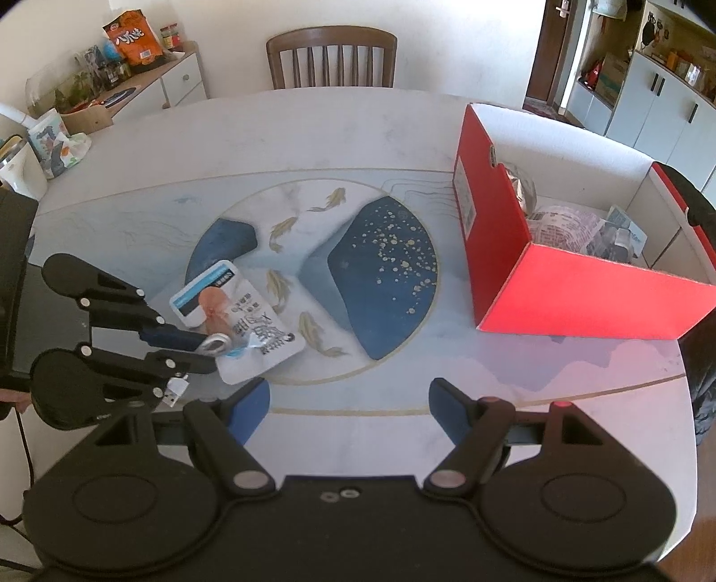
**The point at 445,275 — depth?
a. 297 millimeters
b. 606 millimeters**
a

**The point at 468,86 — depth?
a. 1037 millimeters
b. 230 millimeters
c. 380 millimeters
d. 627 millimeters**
a

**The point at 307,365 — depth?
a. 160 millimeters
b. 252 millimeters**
b

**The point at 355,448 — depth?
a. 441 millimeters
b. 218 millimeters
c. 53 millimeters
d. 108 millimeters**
b

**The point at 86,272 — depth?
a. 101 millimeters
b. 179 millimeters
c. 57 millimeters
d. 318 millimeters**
b

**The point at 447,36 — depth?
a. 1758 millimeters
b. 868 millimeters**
b

